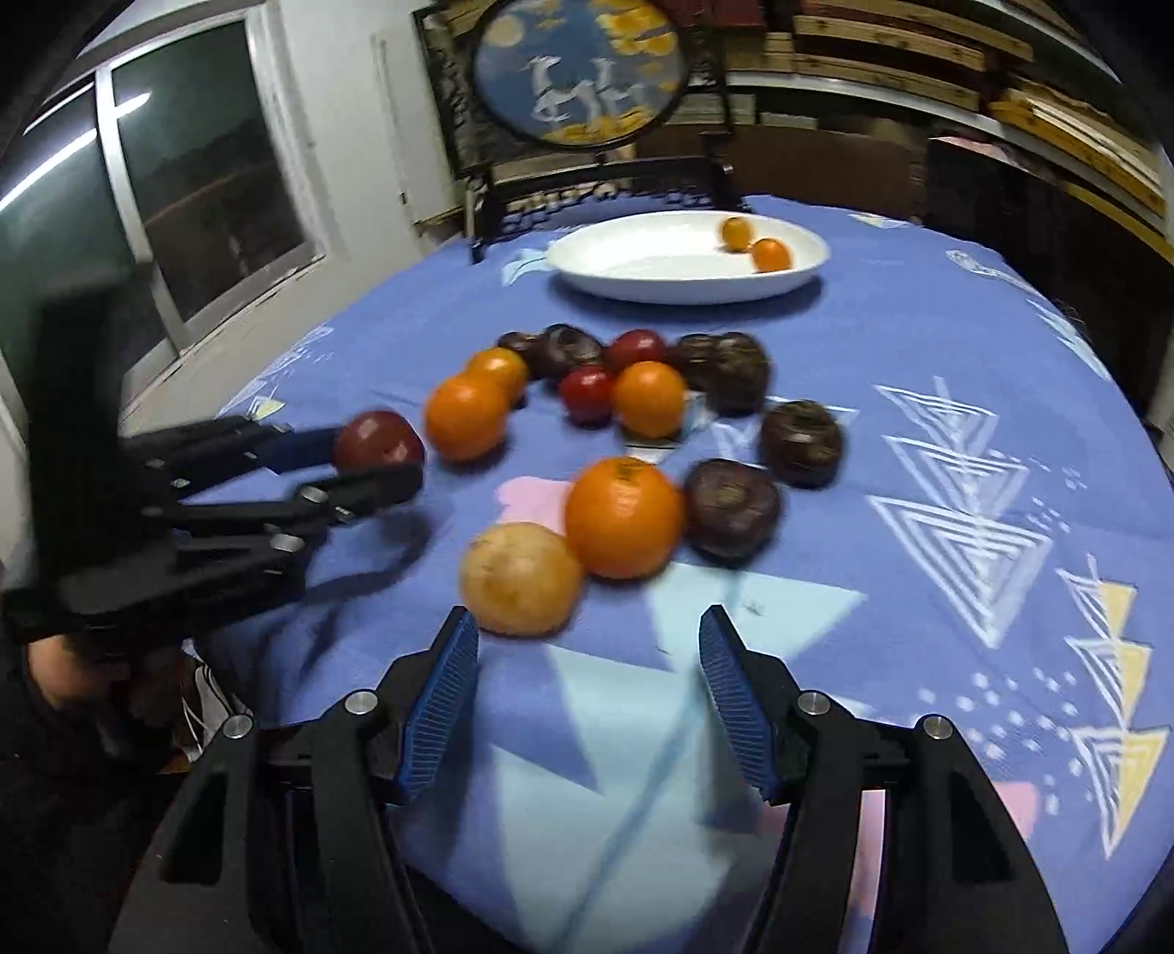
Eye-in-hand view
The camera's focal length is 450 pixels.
width (the yellow fruit seen at [523, 578]) ... 0.043 m
